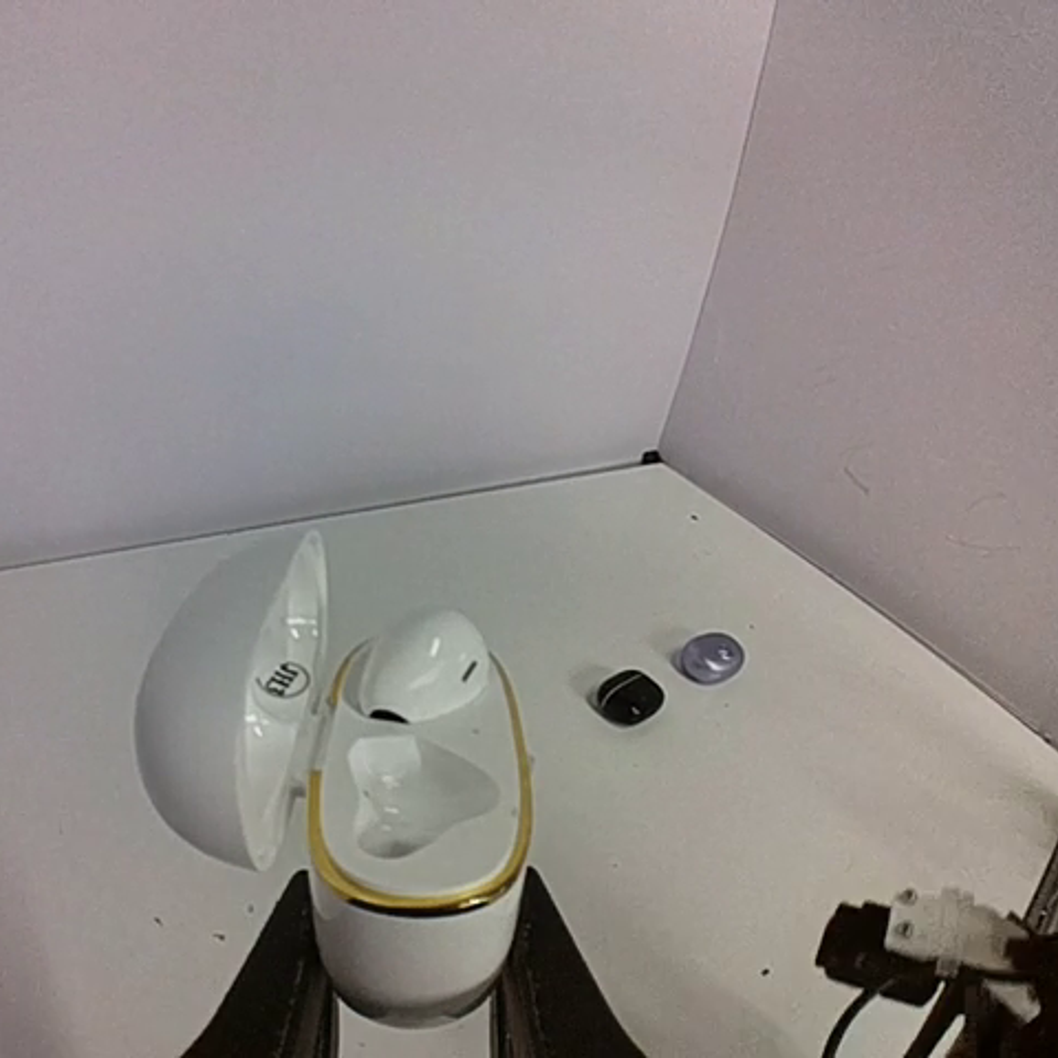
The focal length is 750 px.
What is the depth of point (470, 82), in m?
0.607
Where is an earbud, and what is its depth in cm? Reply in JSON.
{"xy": [430, 666], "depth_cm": 8.7}
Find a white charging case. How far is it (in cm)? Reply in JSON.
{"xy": [422, 803], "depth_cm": 7.3}
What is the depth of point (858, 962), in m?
0.216
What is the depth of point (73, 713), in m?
0.469
